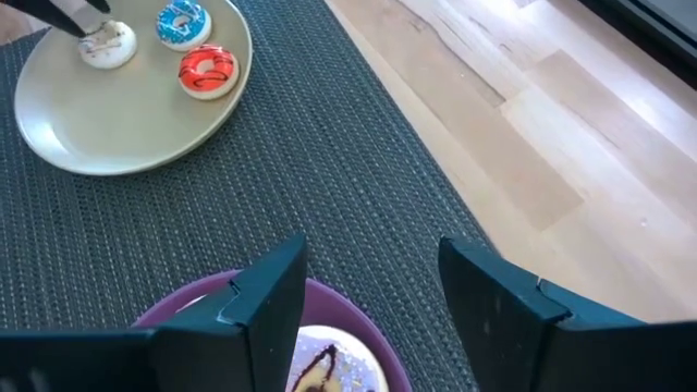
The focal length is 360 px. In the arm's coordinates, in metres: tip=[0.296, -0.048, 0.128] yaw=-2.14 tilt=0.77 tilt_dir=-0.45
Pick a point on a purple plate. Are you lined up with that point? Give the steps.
Purple plate: at (330, 310)
Where the gripper would land if it went straight down: (386, 305)
Gap right in the image ≈ -0.033 m
Gap up in the image ≈ -0.006 m
Image right, in the arm's axes = (cos(yaw), sin(yaw)) = (cos(-2.14), sin(-2.14)) = (-0.539, -0.842)
Image up, in the arm's axes = (-sin(yaw), cos(yaw)) = (0.842, -0.539)
Move = gap right × image right + gap up × image up = -0.033 × (-0.539, -0.842) + (-0.006) × (0.842, -0.539) = (0.013, 0.031) m
Target = tip + move = (0.296, -0.048) + (0.013, 0.031) = (0.309, -0.017) m
Length of the move = √(0.013² + 0.031²) = 0.034 m
Lined up (within 0.02 m)? 0.034 ≥ 0.02, so no
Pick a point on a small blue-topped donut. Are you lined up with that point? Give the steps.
Small blue-topped donut: at (185, 23)
Where the gripper would land if it went straight down: (386, 305)
Gap right in the image ≈ -0.165 m
Gap up in the image ≈ 0.235 m
Image right, in the arm's axes = (cos(yaw), sin(yaw)) = (cos(-2.14), sin(-2.14)) = (-0.539, -0.842)
Image up, in the arm's axes = (-sin(yaw), cos(yaw)) = (0.842, -0.539)
Move = gap right × image right + gap up × image up = -0.165 × (-0.539, -0.842) + 0.235 × (0.842, -0.539) = (0.287, 0.012) m
Target = tip + move = (0.296, -0.048) + (0.287, 0.012) = (0.583, -0.036) m
Length of the move = √(0.287² + 0.012²) = 0.287 m
Lined up (within 0.02 m)? 0.287 ≥ 0.02, so no
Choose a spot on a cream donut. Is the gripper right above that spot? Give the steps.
Cream donut: at (107, 48)
Where the gripper would land if it went straight down: (386, 305)
Gap right in the image ≈ -0.236 m
Gap up in the image ≈ 0.216 m
Image right, in the arm's axes = (cos(yaw), sin(yaw)) = (cos(-2.14), sin(-2.14)) = (-0.539, -0.842)
Image up, in the arm's axes = (-sin(yaw), cos(yaw)) = (0.842, -0.539)
Move = gap right × image right + gap up × image up = -0.236 × (-0.539, -0.842) + 0.216 × (0.842, -0.539) = (0.309, 0.082) m
Target = tip + move = (0.296, -0.048) + (0.309, 0.082) = (0.605, 0.034) m
Length of the move = √(0.309² + 0.082²) = 0.320 m
Lined up (within 0.02 m)? 0.320 ≥ 0.02, so no
